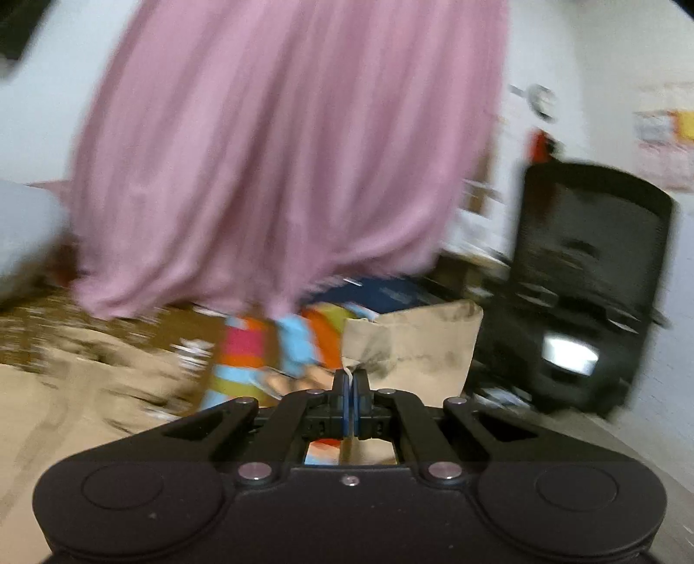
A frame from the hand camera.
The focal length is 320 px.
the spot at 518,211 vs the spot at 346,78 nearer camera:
The spot at 518,211.
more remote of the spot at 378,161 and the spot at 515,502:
The spot at 378,161.
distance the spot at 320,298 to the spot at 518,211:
71.8 cm.
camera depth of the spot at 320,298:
114.9 cm.
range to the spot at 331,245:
123.1 cm.
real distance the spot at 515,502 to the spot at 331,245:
121.8 cm.
